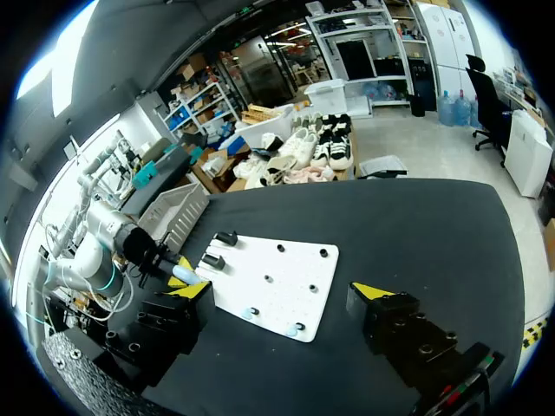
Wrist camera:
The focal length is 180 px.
Q1. How far do you reckon the board at pixel column 287, row 277 is from the point at column 266, row 61, in m? Digits only.
A1. 4.88

Q2. Estimate depth: the board at pixel column 287, row 277. Give it in m. Digits only.
A2. 0.28

Q3. Please tell me the depth of the point at column 236, row 146 as seen from the camera. Give it in m. Digits only.
A3. 2.12

Q4. Which is farther from the spot the photo was taken from, the point at column 381, row 164 or the point at column 266, row 61?
A4. point at column 266, row 61

Q5. What's the range from the camera to the point at column 331, row 87, in m? Digits only.
A5. 1.01

Q6. Find the real distance, not the image one, between the point at column 148, row 225 and the point at column 236, row 146. Give it in m. Digits only.
A6. 1.73

